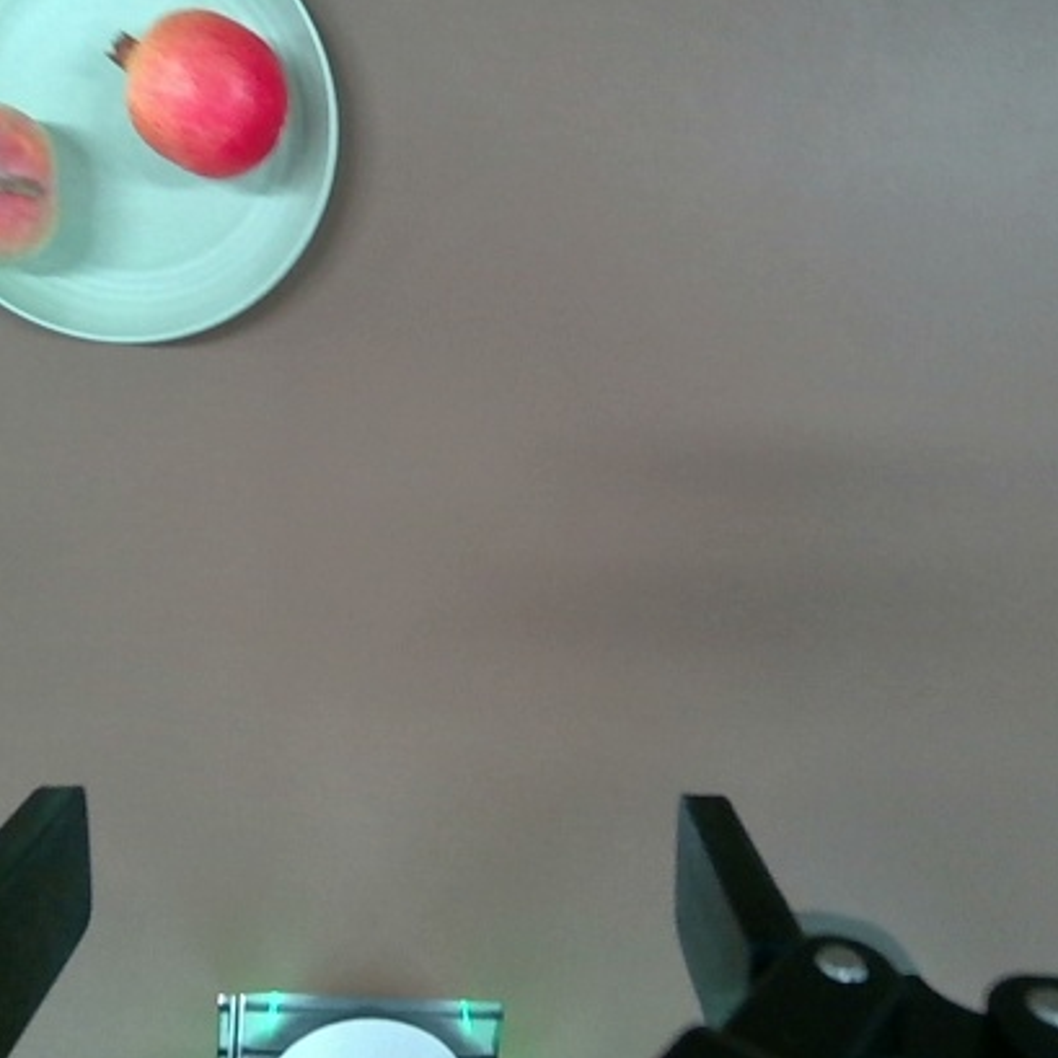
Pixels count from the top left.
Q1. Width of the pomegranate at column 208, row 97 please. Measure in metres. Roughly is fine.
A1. Looks like 0.08 metres.

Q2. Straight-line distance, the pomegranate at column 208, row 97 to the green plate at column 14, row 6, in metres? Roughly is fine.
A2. About 0.14 metres, straight-line.

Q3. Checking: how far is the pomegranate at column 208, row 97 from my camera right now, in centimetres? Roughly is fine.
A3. About 46 centimetres from the camera.

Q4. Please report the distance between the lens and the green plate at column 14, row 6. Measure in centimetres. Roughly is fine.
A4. Its depth is about 51 centimetres.

